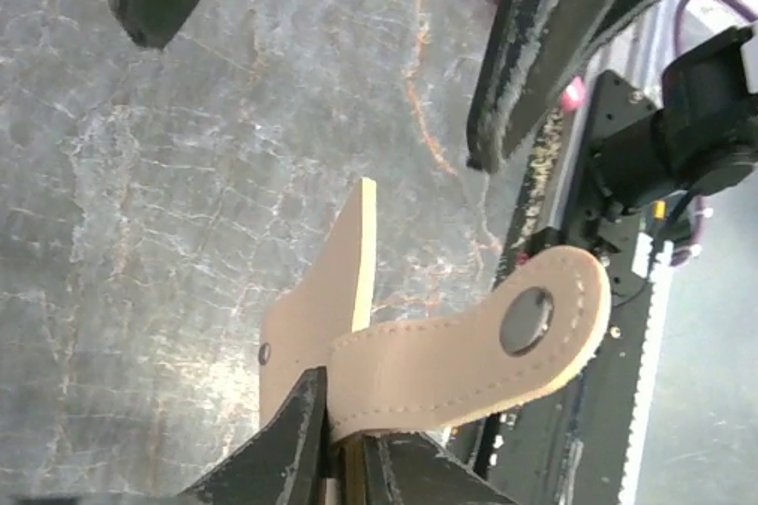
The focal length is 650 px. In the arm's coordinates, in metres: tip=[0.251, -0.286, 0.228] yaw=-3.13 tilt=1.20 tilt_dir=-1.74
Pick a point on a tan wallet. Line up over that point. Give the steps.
Tan wallet: at (471, 358)
Going straight down, the gripper lands at: (343, 380)
Error right in the image ≈ -0.007 m (measured in the arm's xy plane; from this camera angle, the point appears right of the landing spot)
Error up in the image ≈ -0.007 m (measured in the arm's xy plane; from this camera angle, the point appears above the landing spot)
Image right, in the arm's axes = (cos(yaw), sin(yaw)) = (cos(-3.13), sin(-3.13)) = (-1.000, -0.012)
Image up, in the arm's axes = (-sin(yaw), cos(yaw)) = (0.012, -1.000)
Move = error right × image right + error up × image up = -0.007 × (-1.000, -0.012) + (-0.007) × (0.012, -1.000) = (0.007, 0.007) m
Goal = tip + move = (0.251, -0.286) + (0.007, 0.007) = (0.258, -0.279) m
Distance to move = √(0.007² + 0.007²) = 0.010 m
Lined up already (within 0.02 m)? 0.010 < 0.02, so yes
